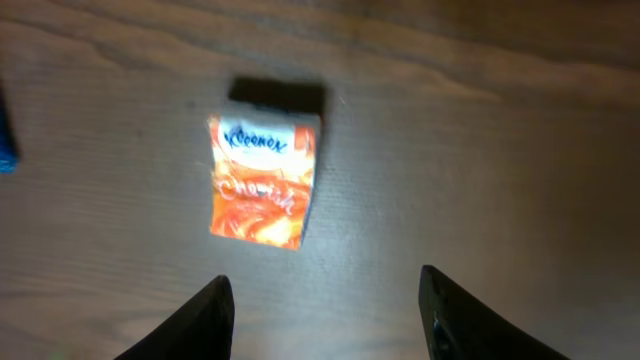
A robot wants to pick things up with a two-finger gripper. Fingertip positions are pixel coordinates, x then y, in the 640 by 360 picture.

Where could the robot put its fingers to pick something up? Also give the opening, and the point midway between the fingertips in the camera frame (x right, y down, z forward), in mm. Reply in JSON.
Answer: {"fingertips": [[204, 157], [334, 179]], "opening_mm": 75, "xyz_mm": [-27, -6, 185]}

